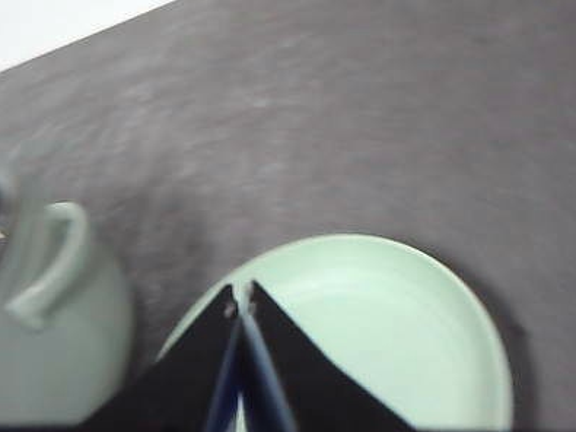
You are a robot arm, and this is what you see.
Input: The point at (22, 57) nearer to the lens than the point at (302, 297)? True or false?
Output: false
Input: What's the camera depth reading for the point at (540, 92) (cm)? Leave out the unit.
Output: 43.7
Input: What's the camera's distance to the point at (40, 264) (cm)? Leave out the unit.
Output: 35.7
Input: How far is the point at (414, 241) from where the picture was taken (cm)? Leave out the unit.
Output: 40.4
